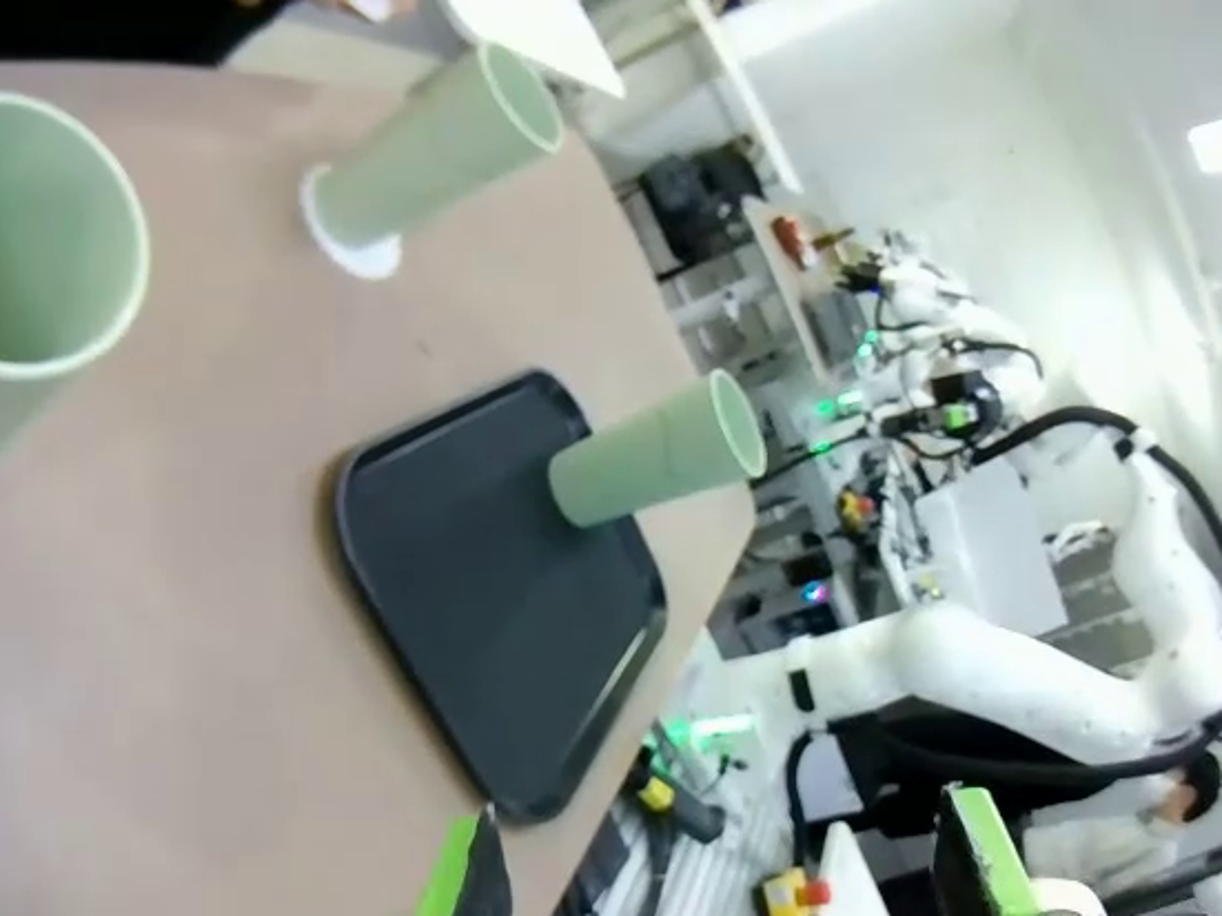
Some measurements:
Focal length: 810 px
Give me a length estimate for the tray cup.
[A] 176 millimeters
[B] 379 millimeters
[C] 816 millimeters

A

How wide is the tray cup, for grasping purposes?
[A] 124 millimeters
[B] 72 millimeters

B

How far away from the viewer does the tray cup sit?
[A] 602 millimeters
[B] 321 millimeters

A

